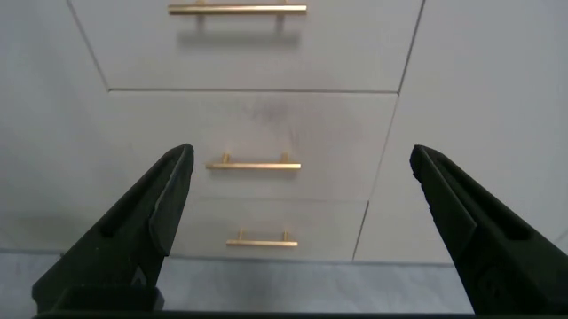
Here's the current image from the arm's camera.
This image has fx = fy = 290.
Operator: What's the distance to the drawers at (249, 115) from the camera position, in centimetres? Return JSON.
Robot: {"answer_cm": 41.5}
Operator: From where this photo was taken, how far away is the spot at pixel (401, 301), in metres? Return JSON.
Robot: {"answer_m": 0.696}
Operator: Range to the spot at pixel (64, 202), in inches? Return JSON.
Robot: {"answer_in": 22.8}
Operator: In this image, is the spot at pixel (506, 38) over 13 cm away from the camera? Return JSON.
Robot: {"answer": true}
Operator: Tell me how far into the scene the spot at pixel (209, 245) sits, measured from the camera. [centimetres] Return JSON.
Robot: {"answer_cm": 67.1}
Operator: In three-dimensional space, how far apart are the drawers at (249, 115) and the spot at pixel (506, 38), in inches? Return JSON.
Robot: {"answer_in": 12.8}
